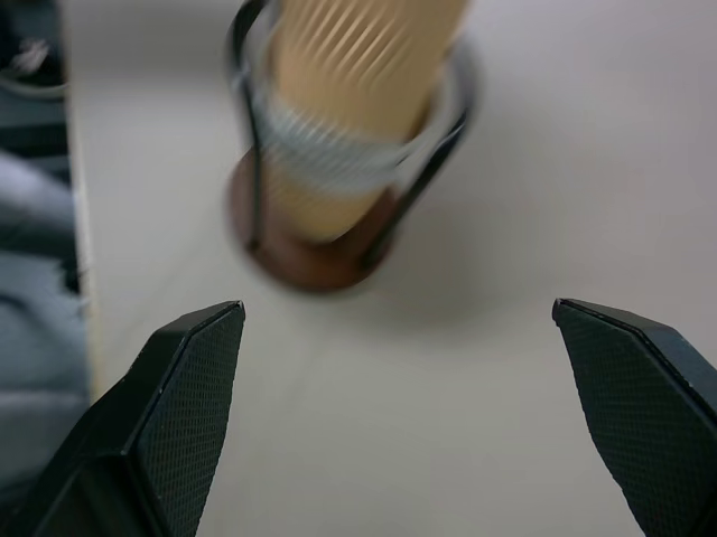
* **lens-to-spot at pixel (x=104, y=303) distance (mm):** 235
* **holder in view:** true
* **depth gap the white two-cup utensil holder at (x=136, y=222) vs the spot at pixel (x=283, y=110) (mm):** can't see any white two-cup utensil holder
